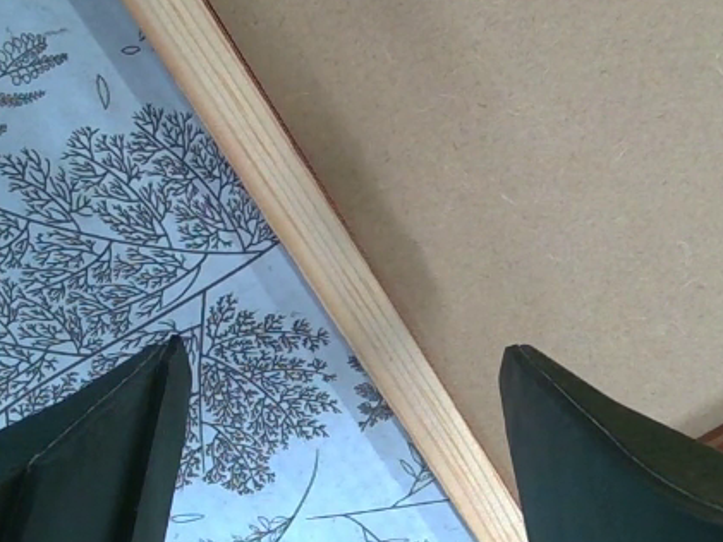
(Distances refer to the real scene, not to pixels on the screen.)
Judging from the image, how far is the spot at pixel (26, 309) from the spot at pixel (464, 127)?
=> approx. 11.7 cm
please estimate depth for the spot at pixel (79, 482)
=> approx. 9.0 cm
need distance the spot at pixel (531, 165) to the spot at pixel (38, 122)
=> approx. 11.7 cm
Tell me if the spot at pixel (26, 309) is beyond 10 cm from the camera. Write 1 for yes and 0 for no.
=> 1
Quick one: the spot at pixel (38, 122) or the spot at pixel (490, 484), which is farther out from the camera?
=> the spot at pixel (490, 484)
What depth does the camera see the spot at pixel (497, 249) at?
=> approx. 18.3 cm
